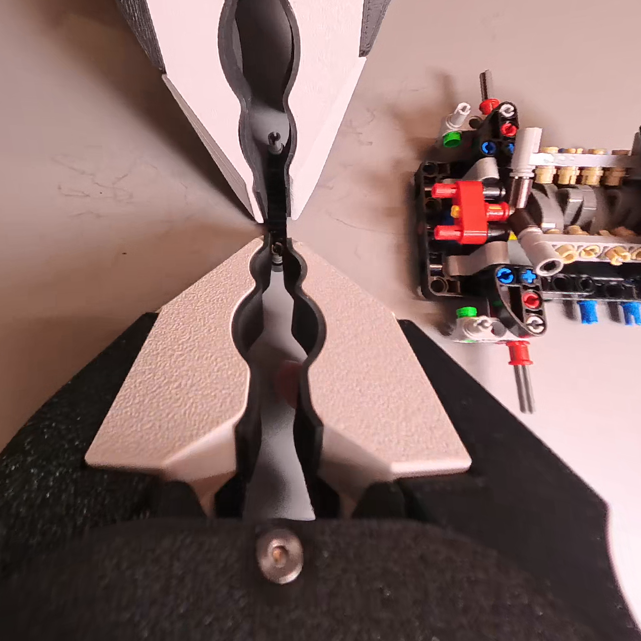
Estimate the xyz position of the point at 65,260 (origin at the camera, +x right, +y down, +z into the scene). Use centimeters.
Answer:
(-10.8, -2.6, 15.7)

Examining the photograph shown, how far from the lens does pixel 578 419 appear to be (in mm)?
159

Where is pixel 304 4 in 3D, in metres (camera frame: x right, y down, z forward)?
(-0.005, -0.090, 0.103)

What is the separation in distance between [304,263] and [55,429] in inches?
2.83

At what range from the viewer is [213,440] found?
69mm

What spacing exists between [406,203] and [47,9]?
206 mm

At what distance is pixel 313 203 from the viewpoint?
0.166 m

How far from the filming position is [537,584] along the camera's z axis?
0.189ft

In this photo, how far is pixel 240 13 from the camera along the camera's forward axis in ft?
0.586

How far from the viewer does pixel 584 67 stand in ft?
0.598

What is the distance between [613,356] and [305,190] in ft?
0.429

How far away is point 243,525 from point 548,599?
3.7 cm

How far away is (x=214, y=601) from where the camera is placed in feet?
0.160

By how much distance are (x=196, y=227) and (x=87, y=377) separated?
10.0cm

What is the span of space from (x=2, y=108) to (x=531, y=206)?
0.232 m

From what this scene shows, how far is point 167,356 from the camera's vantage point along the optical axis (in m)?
0.082

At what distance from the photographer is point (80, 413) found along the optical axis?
70mm

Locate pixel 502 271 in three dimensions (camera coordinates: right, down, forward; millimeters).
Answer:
(59, -18, 138)
